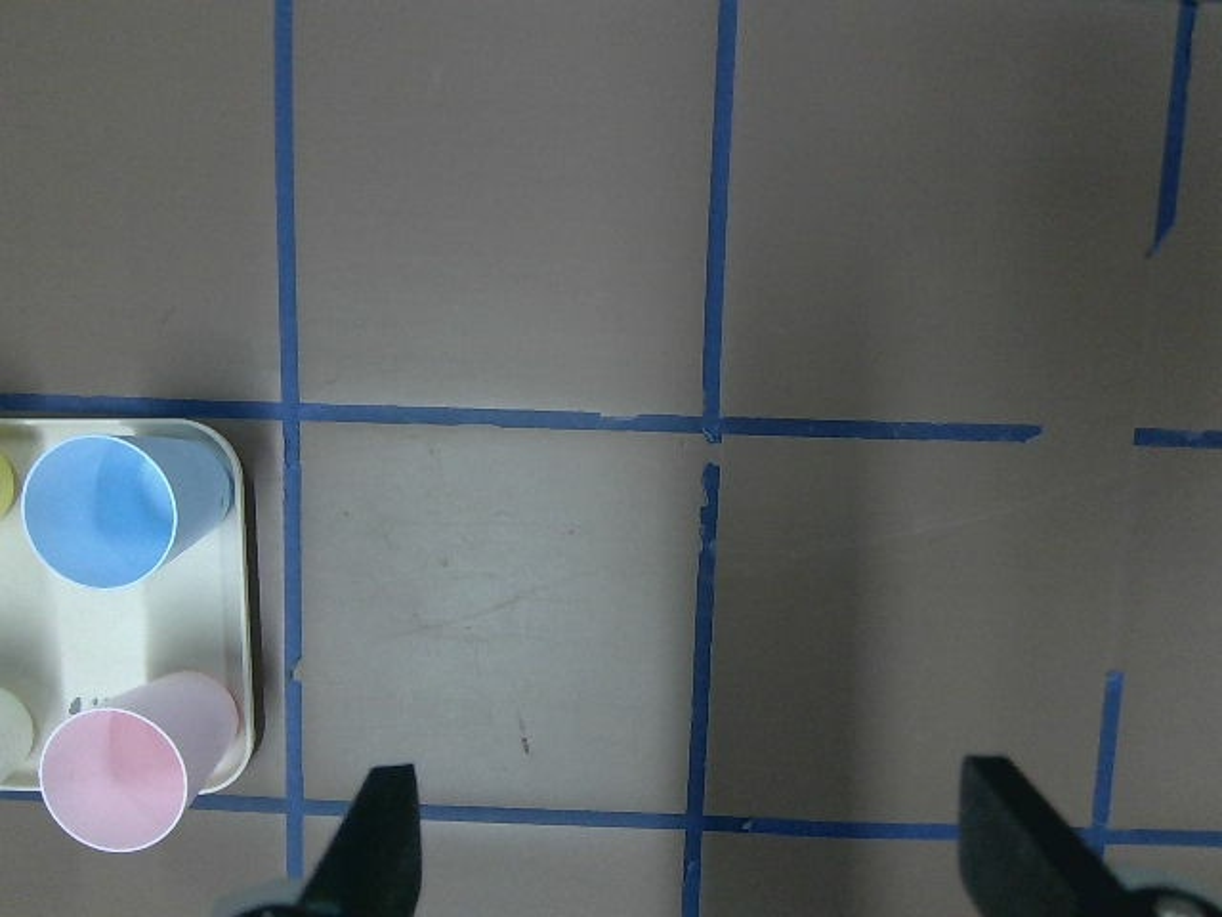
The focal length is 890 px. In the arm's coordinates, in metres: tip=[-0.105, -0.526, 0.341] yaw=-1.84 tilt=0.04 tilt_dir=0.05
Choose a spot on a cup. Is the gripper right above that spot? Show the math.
Cup: at (125, 765)
Where the gripper would land: (650, 513)
Offset right in the image ≈ -0.286 m
Offset up in the image ≈ -0.126 m
Image right, in the arm's axes = (cos(yaw), sin(yaw)) = (cos(-1.84), sin(-1.84)) = (-0.266, -0.964)
Image up, in the arm's axes = (-sin(yaw), cos(yaw)) = (0.964, -0.266)
Move = offset right * image right + offset up * image up = -0.286 * (-0.266, -0.964) + (-0.126) * (0.964, -0.266) = (-0.045, 0.309) m
Goal = tip + move = (-0.105, -0.526) + (-0.045, 0.309) = (-0.150, -0.217) m
Length of the move = sqrt((-0.045)^2 + 0.309^2) = 0.312 m
Lined up (within 0.02 m)? 0.312 >= 0.02, so no
